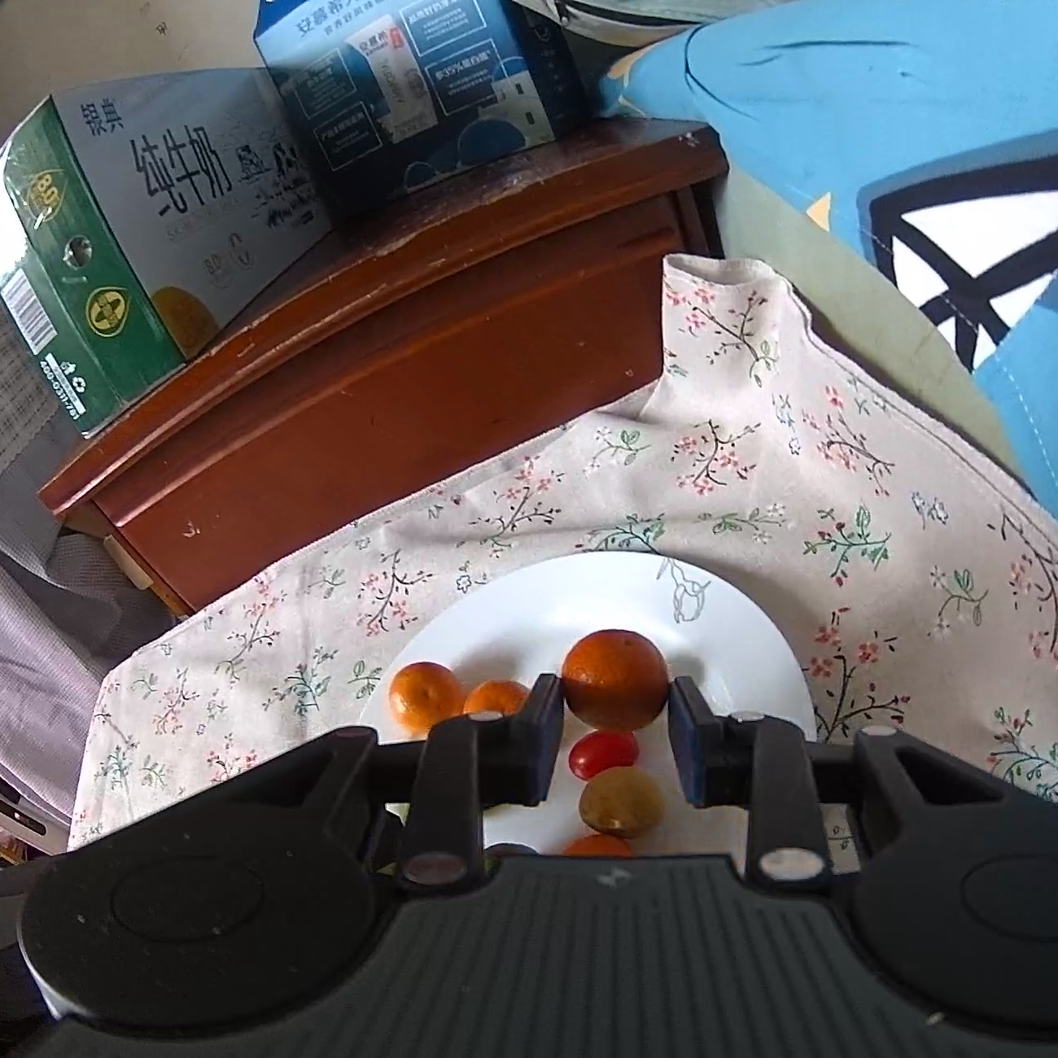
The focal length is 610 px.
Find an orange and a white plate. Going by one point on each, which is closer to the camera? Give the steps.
Orange: pixel (613, 674), depth ≈ 13.6 cm
White plate: pixel (513, 630), depth ≈ 28.6 cm
Depths: 13.6 < 28.6
Closer to the camera: orange
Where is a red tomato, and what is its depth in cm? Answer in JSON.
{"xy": [600, 751], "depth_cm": 21.5}
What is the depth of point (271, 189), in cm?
37.7
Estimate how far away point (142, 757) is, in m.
0.32
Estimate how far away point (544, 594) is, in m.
0.29
